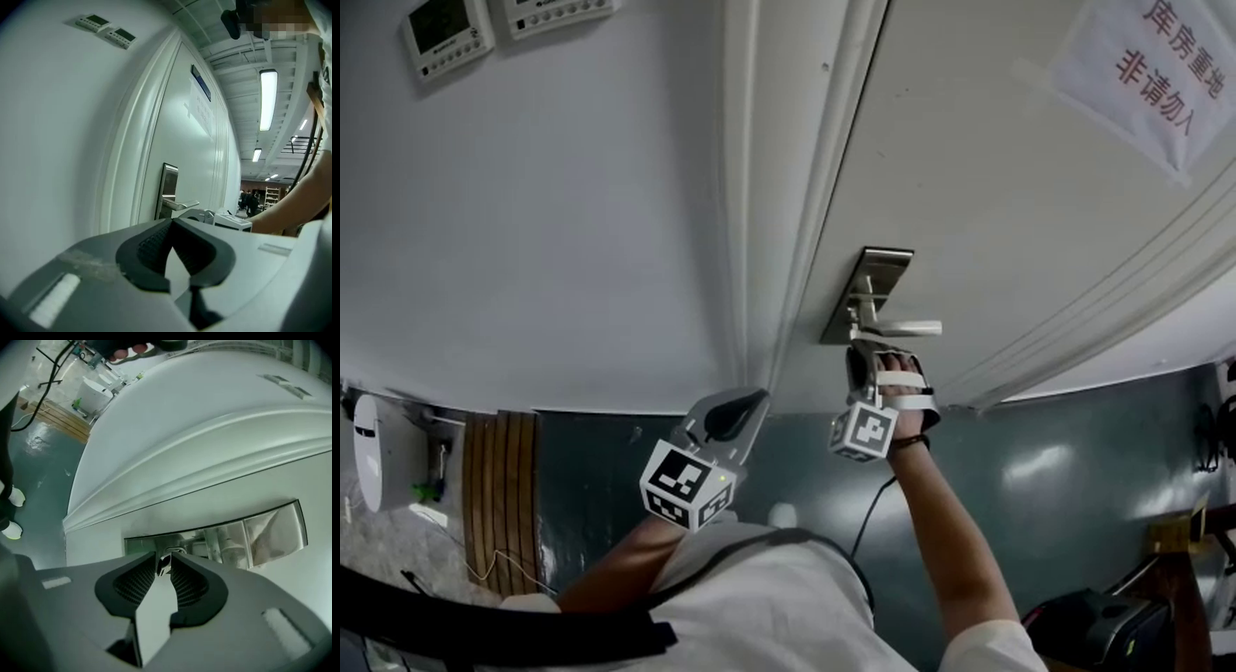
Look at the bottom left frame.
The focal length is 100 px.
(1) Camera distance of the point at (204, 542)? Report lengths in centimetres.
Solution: About 12.5cm from the camera.
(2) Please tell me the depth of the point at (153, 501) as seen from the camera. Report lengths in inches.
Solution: I'd say 7.5in.
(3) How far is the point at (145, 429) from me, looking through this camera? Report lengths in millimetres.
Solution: The camera is 258mm from the point at (145, 429).
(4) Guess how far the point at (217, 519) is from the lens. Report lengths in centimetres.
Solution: About 12.8cm from the camera.
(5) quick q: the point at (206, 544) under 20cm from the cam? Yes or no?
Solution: yes
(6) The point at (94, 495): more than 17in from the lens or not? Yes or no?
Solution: no
